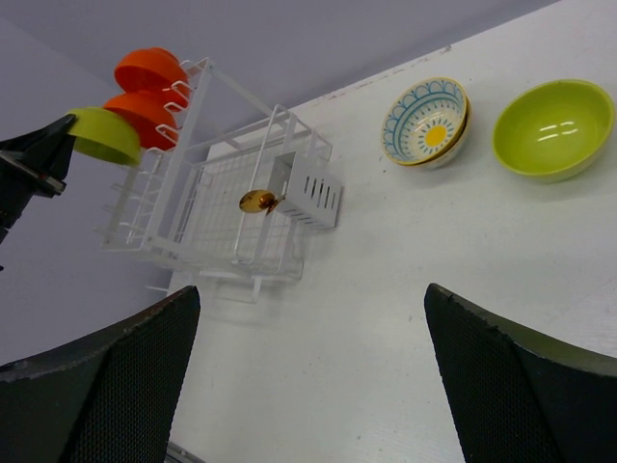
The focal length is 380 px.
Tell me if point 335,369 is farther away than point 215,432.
no

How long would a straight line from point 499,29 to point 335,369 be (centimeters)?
53.9

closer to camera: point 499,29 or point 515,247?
point 515,247

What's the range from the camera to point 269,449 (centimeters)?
55.1

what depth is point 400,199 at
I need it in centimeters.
55.2

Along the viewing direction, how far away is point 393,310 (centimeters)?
49.7

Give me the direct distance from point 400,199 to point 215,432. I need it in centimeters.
49.2

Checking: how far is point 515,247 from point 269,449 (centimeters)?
43.7

